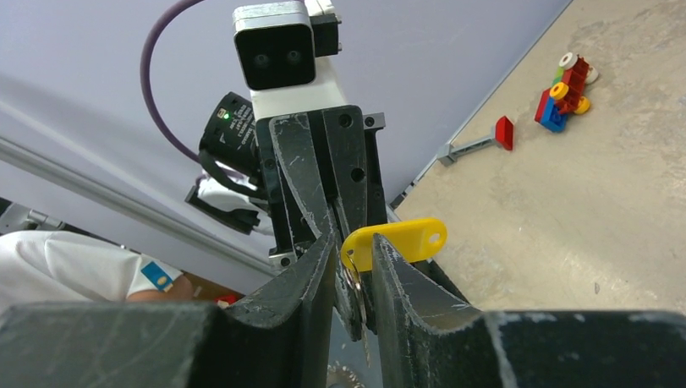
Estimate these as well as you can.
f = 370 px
> I'd like the distance from the camera to the point at x=669, y=338. A rough figure will do. Reply in plain English.
It's 31 mm away.
> Could you work out the distance between the point at x=669, y=338 and the point at x=590, y=133? A rough figure will do. Reply in plain English.
Somewhere around 662 mm.
> So how far away from us is the point at x=590, y=133 in this picture? A rough figure will do. Reply in plain English.
The point at x=590, y=133 sits about 570 mm away.
> So how far away from us is the point at x=98, y=179 in this picture? A rough figure will do. Reply in plain English.
Close to 728 mm.
> Give me the depth of the point at x=587, y=262. A rough figure will do. Reply in plain English.
The depth is 481 mm.
